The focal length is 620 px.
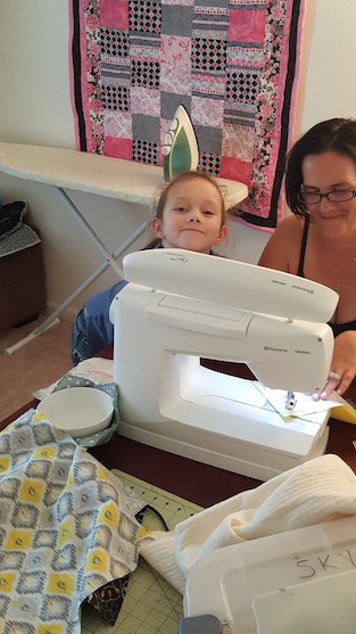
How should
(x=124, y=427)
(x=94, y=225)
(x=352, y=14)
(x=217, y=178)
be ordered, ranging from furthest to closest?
1. (x=94, y=225)
2. (x=217, y=178)
3. (x=352, y=14)
4. (x=124, y=427)

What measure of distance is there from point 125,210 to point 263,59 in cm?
91

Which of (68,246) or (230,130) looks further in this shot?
(68,246)

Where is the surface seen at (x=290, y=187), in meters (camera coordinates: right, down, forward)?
(0.27, -0.31, 1.48)

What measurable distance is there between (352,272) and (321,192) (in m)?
0.26

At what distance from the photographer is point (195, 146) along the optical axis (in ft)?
7.12

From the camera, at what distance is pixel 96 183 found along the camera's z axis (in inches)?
88.4

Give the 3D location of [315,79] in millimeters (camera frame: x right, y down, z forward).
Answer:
(474, -819, 2108)

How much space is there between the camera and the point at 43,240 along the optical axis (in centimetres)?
309

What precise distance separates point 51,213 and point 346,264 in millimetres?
1811

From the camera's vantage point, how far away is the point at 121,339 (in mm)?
1064

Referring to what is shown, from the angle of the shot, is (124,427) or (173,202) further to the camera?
(173,202)

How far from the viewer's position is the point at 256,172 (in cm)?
233

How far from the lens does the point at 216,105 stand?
230 cm

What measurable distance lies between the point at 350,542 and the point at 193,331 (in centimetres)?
41

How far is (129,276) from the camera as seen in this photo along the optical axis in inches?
41.4

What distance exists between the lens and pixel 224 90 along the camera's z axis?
226cm

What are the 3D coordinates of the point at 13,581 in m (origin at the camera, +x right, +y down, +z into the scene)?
(-0.21, 0.34, 0.81)

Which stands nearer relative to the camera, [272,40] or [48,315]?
[272,40]

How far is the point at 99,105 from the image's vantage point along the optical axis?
8.43 feet

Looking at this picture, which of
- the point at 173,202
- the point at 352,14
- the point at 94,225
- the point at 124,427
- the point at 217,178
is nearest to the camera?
the point at 124,427

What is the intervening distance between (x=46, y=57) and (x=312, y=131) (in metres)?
1.68

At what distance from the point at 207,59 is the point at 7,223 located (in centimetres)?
121
